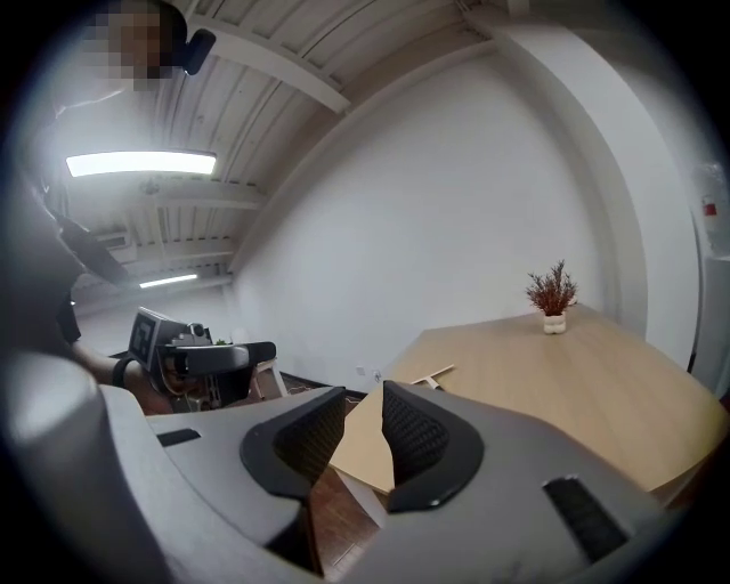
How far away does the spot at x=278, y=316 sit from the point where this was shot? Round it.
approx. 226 cm
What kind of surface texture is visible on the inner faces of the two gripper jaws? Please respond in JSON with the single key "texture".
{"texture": "raised grid-like pattern"}
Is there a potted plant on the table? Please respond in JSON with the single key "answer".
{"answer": "yes"}
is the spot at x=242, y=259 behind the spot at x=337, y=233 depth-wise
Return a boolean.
true
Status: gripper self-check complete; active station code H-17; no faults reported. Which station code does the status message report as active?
The active station code is H-17.
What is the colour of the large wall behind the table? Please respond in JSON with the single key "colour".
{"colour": "white"}
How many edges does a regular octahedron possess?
Twelve edges
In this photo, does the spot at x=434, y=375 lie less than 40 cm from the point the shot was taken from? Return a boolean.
false
